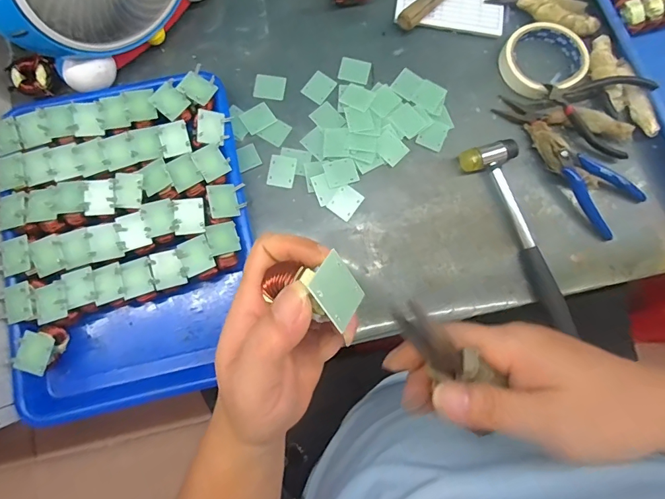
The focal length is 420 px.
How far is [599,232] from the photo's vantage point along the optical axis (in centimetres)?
48.4

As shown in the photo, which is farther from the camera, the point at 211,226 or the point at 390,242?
the point at 390,242

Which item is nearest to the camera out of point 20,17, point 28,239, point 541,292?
point 20,17

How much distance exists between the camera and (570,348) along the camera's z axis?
0.267 m

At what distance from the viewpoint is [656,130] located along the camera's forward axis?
48.4 centimetres

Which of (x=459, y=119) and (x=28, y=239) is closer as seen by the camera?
(x=28, y=239)

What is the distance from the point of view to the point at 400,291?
46.0cm

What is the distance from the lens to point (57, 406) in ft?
1.344

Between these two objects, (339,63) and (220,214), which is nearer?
(220,214)

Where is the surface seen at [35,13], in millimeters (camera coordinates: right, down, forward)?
(-262, -208, 341)

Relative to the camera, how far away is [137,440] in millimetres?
1126

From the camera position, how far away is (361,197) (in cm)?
47.1

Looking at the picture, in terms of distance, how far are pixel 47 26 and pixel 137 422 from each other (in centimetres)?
104.6

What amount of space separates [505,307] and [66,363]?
1.483 ft

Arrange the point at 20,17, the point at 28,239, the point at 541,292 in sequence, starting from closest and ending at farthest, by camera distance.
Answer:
1. the point at 20,17
2. the point at 28,239
3. the point at 541,292

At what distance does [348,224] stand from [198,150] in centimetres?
17.8

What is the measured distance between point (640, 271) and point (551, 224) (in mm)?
102

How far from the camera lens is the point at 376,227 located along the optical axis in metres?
0.470

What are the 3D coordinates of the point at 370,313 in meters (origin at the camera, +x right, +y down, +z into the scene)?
(0.039, 0.066, 0.460)

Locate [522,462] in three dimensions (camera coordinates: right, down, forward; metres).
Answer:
(0.121, 0.134, 0.293)

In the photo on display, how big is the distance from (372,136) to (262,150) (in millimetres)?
127

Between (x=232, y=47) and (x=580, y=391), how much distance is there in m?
0.479

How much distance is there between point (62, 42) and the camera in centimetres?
37.6
